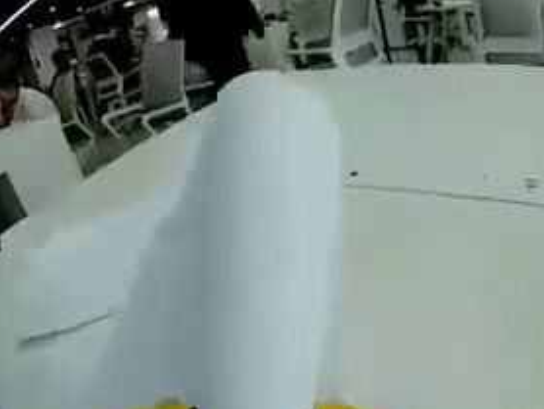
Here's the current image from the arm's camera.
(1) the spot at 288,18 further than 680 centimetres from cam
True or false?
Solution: false
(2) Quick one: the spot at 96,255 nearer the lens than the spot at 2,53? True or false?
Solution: true
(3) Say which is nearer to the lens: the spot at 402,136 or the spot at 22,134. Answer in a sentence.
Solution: Weighing the spot at 402,136 against the spot at 22,134 for camera distance, the nearer is the spot at 402,136.
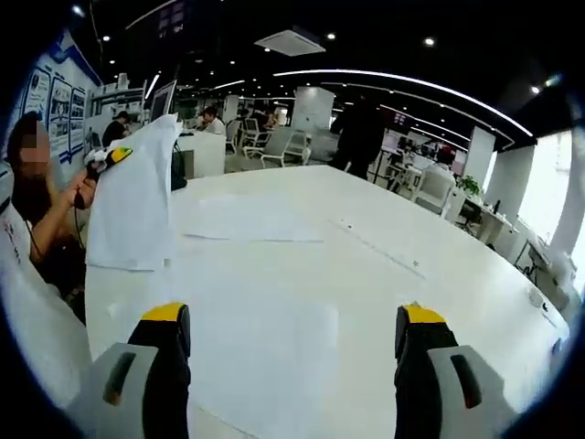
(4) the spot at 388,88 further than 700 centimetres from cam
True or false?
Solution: false
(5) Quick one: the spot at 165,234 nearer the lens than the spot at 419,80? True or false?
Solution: true
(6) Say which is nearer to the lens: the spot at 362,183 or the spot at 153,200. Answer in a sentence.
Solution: Weighing the spot at 362,183 against the spot at 153,200 for camera distance, the nearer is the spot at 153,200.
